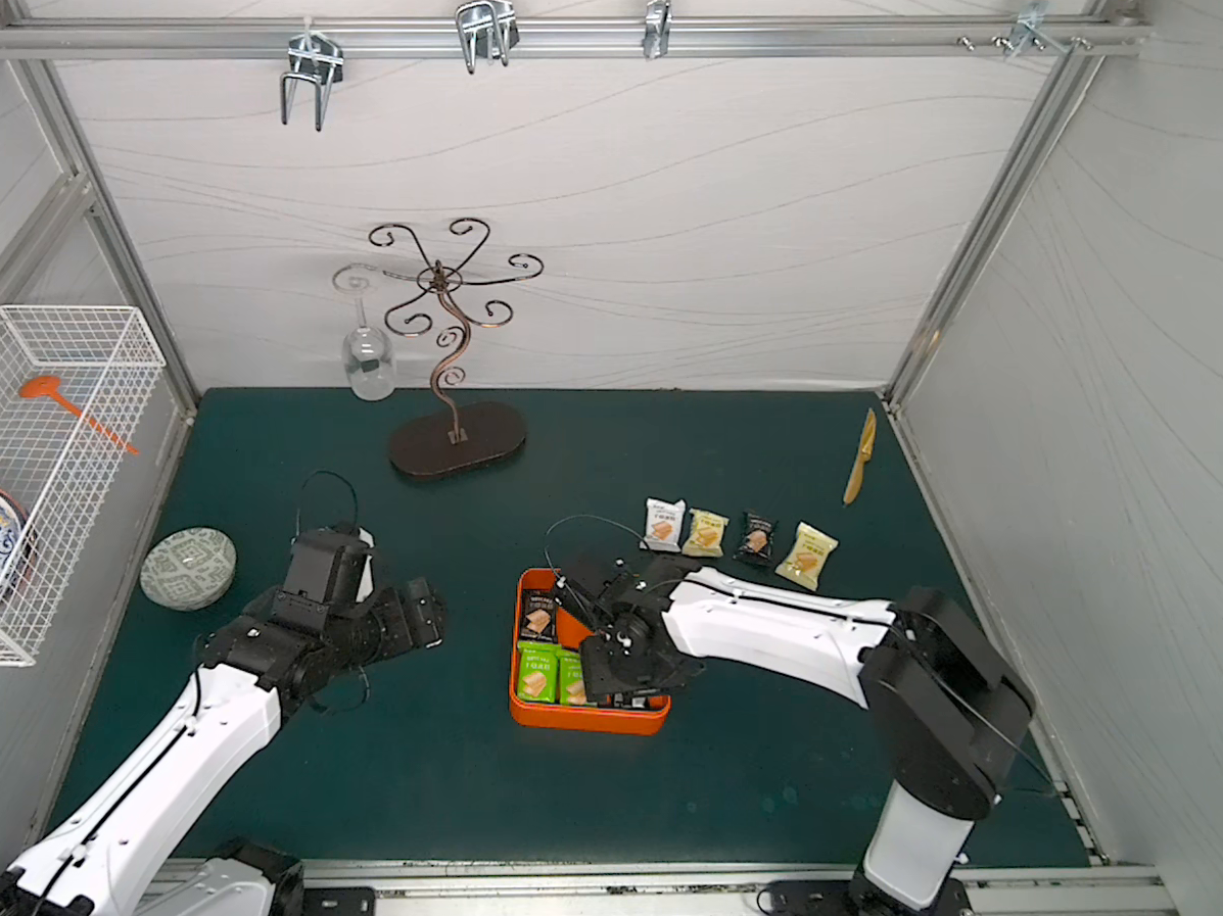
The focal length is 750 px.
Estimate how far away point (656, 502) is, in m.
1.08
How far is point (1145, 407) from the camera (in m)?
0.79
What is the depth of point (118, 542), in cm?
108.1
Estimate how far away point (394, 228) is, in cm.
97.1
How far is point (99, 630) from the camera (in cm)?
101.4
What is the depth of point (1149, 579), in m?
0.79
